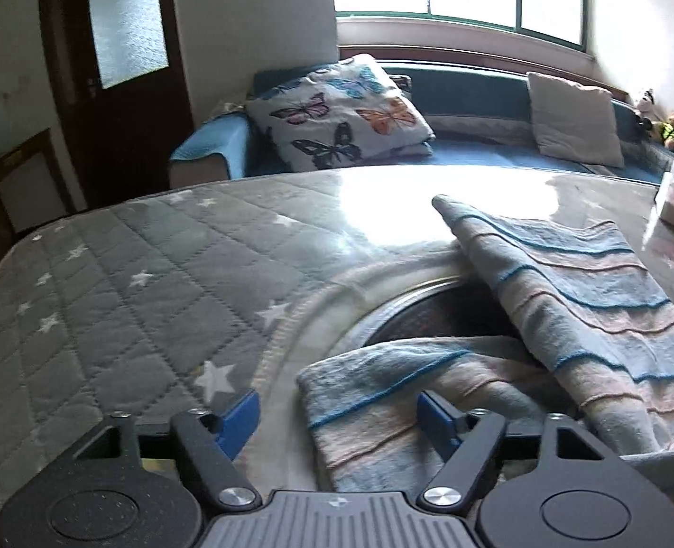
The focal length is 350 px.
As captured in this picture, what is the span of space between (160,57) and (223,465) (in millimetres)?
2285

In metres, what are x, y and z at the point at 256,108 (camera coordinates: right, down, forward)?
(-0.325, -0.681, 1.310)

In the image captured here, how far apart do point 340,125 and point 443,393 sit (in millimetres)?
1248

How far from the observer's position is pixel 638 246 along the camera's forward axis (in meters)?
0.275

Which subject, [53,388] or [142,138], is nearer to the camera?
[53,388]

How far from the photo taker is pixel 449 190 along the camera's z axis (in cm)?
36.2

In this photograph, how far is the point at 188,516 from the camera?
4.8 cm

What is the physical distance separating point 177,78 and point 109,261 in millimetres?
1710

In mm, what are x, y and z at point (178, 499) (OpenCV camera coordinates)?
(-31, 42, 52)

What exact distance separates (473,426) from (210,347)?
164 mm

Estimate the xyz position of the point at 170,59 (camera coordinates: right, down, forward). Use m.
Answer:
(-0.862, -1.144, 1.446)

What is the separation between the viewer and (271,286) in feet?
0.813

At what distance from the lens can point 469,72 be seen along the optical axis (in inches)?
56.82

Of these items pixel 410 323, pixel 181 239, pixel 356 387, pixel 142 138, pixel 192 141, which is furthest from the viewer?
pixel 142 138

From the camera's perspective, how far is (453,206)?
0.814 ft

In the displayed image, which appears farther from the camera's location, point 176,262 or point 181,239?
point 181,239

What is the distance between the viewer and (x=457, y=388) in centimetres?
15.4

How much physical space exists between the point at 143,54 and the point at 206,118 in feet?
2.394

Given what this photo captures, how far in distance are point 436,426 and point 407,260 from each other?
17.0cm

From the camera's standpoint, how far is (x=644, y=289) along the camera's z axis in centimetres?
20.0

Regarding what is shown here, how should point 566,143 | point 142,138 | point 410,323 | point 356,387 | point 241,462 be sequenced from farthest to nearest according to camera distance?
1. point 142,138
2. point 566,143
3. point 410,323
4. point 356,387
5. point 241,462

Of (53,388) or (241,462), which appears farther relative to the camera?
(53,388)

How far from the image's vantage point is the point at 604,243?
0.246 m
